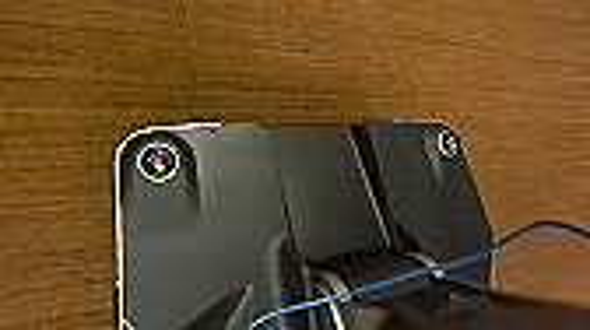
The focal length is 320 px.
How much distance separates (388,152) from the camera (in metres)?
0.588

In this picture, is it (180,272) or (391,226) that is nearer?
(180,272)

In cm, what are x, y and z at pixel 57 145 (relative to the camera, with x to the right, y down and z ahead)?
(-47.0, -3.8, 63.1)

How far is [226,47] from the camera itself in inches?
32.82

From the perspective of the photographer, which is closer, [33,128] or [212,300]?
[212,300]

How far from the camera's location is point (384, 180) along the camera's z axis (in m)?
0.565

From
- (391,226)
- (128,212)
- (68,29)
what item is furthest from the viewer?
(68,29)

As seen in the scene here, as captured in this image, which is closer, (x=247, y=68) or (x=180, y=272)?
(x=180, y=272)

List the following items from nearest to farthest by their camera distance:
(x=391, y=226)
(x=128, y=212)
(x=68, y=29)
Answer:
(x=128, y=212), (x=391, y=226), (x=68, y=29)

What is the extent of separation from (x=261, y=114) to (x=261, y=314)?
41.0 cm

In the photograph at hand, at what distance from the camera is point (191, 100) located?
77.0 cm

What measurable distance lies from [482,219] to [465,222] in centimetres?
5.1

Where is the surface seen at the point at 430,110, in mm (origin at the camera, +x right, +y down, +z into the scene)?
(396, -160, 934)

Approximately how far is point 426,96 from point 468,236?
48.0 cm

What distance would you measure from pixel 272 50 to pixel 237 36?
4.06 inches

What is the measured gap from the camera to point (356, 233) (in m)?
0.544

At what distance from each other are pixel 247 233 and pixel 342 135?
283 mm

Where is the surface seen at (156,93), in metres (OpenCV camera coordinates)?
(-0.329, -0.171, 0.756)

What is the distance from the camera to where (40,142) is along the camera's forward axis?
0.603 m

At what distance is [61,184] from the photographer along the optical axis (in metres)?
0.605

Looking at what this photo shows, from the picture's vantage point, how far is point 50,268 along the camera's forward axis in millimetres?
615

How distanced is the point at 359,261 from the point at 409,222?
0.476ft

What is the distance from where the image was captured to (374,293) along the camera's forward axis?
39.0cm
